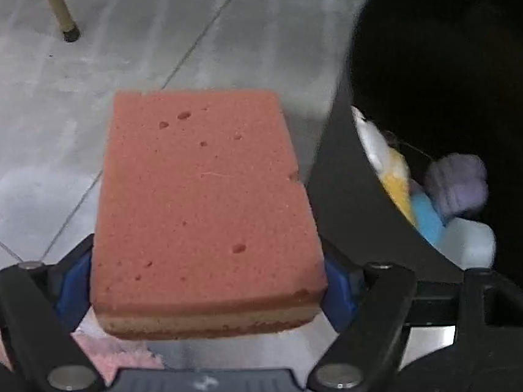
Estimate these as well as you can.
<question>Please tell me whether the black trash bin at pixel [357, 213] or the pink sponge at pixel [204, 207] is farther from the camera.</question>
<answer>the black trash bin</answer>
<question>With the gripper opened to 4 inches, will the pink sponge at pixel [204, 207] fit between the fingers? True or false?</question>
<answer>true</answer>
